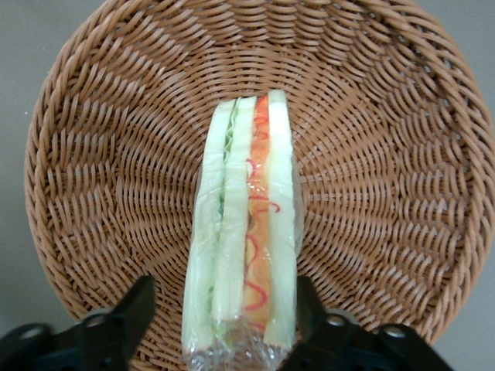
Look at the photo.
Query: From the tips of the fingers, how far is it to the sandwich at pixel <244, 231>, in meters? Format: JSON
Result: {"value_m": 0.044}
